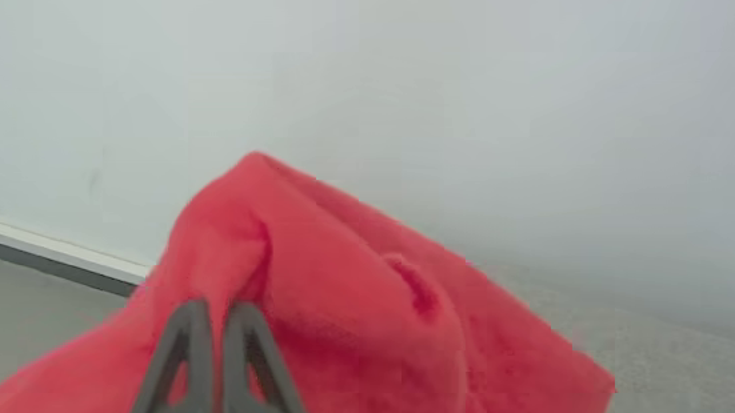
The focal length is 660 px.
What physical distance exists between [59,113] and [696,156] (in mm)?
491

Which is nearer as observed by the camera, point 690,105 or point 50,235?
point 690,105

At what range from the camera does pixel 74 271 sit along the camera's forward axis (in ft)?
2.437

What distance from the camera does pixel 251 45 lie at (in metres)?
0.481

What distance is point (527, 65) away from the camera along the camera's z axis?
450 mm

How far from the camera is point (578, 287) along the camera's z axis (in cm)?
55.2

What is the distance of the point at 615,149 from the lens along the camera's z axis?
47.3 centimetres

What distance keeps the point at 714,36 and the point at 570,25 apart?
7.2 centimetres

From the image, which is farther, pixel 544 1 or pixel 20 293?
pixel 20 293

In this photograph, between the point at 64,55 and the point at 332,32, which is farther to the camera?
the point at 64,55

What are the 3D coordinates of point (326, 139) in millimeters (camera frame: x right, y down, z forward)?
(-32, -52, 519)

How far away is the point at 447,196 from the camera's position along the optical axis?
1.727 ft

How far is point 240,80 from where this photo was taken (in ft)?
1.649

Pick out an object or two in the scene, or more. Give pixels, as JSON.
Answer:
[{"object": "red garment", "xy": [400, 397]}]

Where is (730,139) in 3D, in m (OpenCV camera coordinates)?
(0.207, -0.038, 0.454)

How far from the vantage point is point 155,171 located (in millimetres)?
584

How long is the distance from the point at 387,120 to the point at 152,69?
19.0 cm

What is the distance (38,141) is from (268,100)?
0.262 metres
